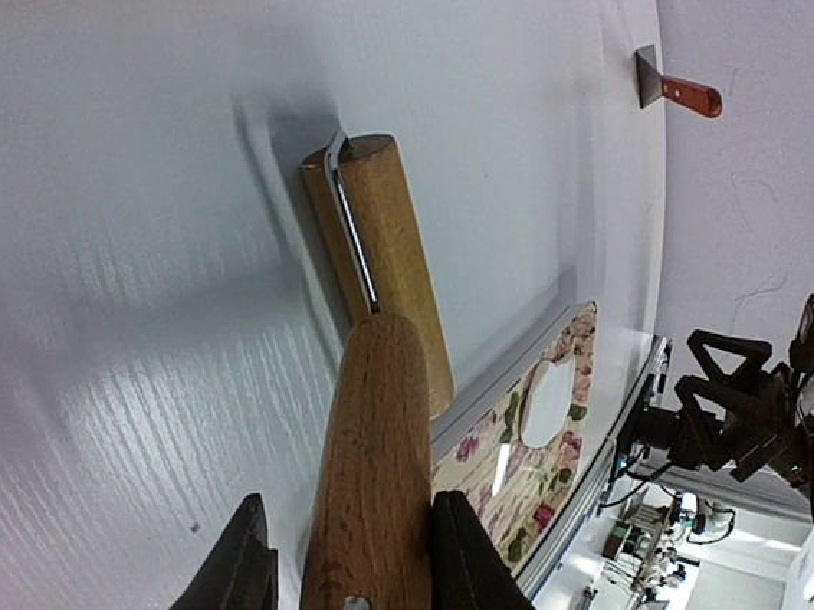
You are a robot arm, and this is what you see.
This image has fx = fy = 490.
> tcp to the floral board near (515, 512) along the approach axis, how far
about 16.4 centimetres
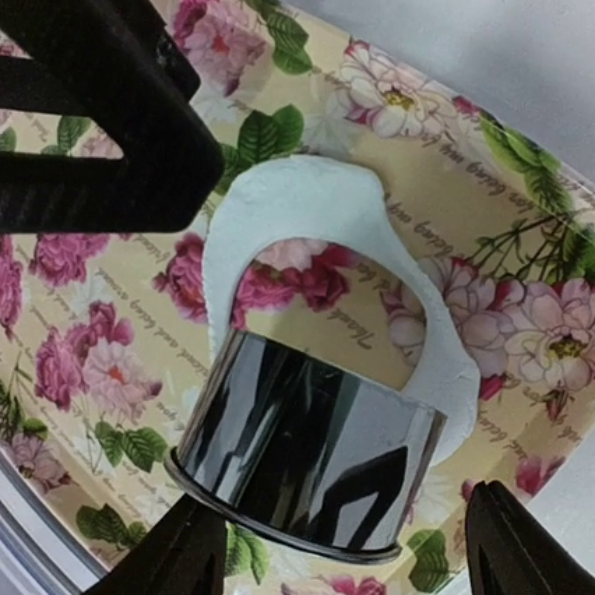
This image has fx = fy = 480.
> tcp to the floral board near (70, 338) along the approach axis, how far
about 7.4 centimetres
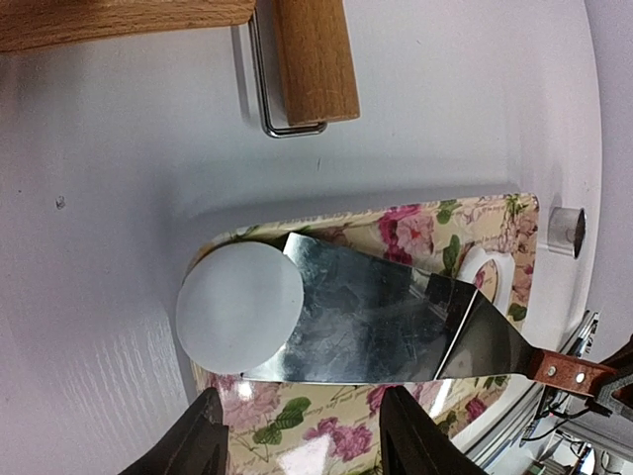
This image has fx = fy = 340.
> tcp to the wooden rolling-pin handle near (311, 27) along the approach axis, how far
about 7.0 centimetres
